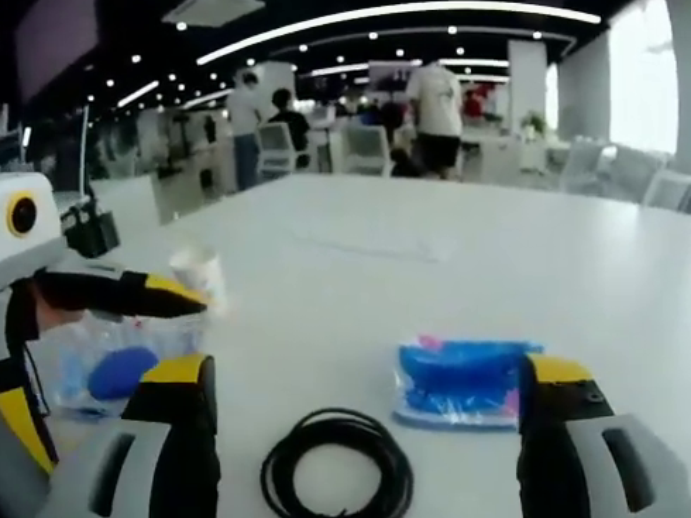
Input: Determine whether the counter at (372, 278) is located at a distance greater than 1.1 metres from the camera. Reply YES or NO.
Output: NO
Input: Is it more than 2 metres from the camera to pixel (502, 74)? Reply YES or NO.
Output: YES
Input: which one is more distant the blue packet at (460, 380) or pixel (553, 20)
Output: Pixel (553, 20) is the farther one.
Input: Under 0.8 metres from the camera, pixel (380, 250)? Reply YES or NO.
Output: YES
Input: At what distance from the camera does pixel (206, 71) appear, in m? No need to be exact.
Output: I'd estimate 4.34 metres.
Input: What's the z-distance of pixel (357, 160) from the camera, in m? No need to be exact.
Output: Approximately 2.74 metres.
